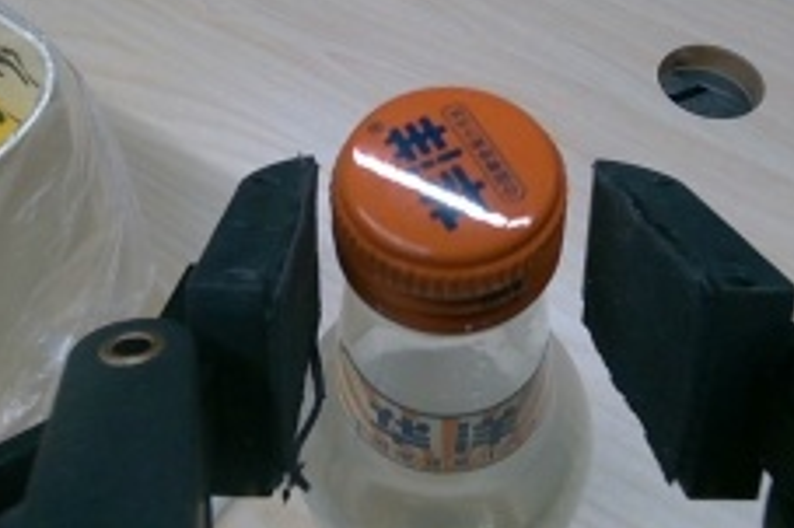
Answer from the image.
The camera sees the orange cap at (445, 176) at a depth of 9 centimetres.
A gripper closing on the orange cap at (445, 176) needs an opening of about 3 centimetres.
